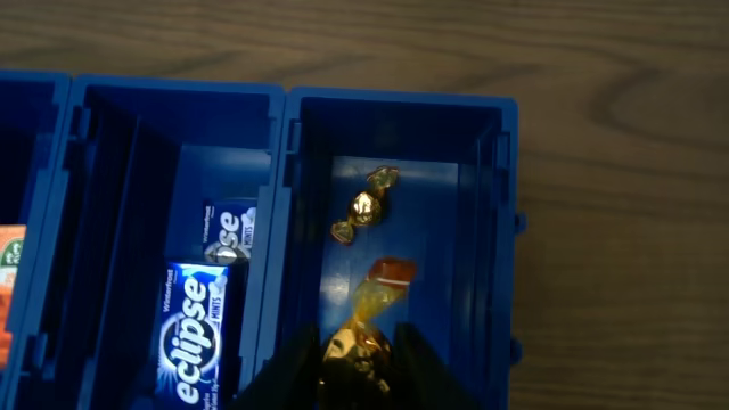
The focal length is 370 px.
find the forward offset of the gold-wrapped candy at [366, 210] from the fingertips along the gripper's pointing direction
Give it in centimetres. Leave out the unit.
12.5
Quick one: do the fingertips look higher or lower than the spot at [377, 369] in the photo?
higher
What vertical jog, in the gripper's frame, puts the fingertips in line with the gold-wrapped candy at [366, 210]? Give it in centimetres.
down 3.4
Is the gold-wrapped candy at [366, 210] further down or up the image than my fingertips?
up
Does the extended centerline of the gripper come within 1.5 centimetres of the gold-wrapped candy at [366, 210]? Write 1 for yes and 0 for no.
0
